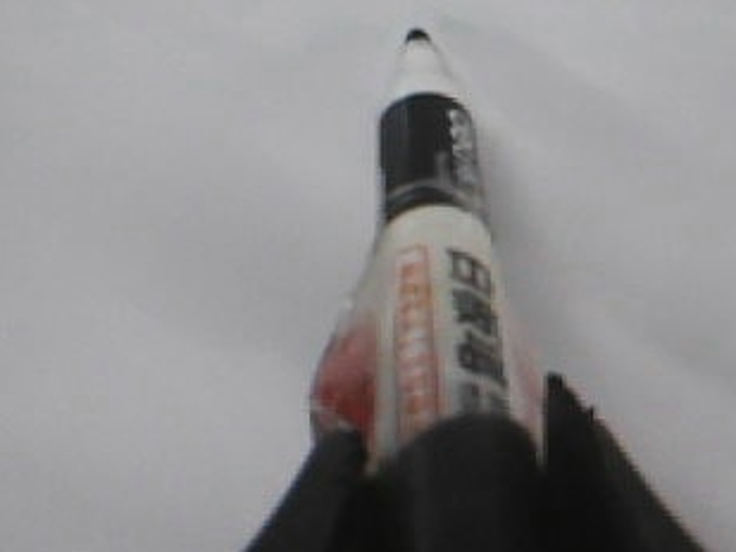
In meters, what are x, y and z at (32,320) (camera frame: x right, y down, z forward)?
(-0.088, 0.011, 0.320)

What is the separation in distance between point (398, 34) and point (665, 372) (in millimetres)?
77

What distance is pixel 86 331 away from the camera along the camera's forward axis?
30.7 cm

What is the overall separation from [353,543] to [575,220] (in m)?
0.12

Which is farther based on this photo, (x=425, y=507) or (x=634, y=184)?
(x=634, y=184)

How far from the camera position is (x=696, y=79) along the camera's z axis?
0.594ft

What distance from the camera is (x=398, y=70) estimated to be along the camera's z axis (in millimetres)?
210

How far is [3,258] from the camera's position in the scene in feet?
1.04

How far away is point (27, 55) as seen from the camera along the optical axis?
0.28 m

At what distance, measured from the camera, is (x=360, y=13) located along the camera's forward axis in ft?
0.71

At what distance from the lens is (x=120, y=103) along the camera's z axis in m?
0.27

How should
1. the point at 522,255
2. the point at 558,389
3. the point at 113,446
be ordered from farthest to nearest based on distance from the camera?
the point at 113,446 → the point at 522,255 → the point at 558,389

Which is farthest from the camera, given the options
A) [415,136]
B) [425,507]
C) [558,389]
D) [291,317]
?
[291,317]

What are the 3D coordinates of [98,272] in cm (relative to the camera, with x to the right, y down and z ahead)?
(-6.6, -0.1, 29.4)

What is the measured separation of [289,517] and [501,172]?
0.13m

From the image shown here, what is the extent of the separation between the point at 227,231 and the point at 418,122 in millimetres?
85

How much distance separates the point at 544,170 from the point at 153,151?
10.0 cm

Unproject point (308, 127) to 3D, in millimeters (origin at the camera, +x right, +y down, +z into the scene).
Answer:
(-12, -30, 234)

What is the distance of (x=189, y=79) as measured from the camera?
24.9 centimetres

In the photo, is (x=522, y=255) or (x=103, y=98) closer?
(x=522, y=255)

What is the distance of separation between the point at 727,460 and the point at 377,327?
101 millimetres

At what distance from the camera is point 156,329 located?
288 mm
